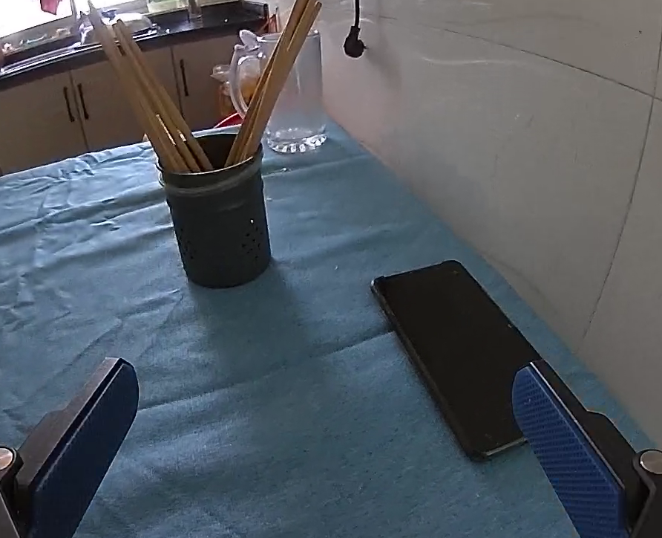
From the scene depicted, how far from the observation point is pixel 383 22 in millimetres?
655

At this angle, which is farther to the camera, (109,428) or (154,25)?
(154,25)

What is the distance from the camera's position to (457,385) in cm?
25.6

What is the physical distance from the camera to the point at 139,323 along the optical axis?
0.320 metres

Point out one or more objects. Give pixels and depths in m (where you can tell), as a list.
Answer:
- flat black rectangular phone (456, 355): 0.274 m
- clear ribbed glass pitcher (296, 88)
- dark green cylindrical holder (220, 211): 0.314 m
- wrinkled blue woven cloth (51, 282): 0.358 m

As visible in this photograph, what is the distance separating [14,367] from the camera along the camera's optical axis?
275 millimetres

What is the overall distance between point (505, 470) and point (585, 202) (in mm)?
279

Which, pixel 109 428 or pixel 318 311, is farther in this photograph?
pixel 318 311

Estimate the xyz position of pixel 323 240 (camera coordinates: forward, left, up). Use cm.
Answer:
(40.2, 0.7, 2.5)

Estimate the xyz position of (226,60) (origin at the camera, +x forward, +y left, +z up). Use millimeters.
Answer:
(1414, 357, 706)

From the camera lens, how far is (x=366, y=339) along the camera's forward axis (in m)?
0.303

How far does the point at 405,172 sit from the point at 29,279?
577 mm

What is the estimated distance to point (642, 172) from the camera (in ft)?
1.000

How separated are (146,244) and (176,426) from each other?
214mm

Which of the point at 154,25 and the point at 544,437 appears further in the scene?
the point at 154,25

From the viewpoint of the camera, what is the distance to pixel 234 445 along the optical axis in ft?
0.780

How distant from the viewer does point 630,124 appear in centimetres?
30.3

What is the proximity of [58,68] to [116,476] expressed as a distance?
1499 millimetres
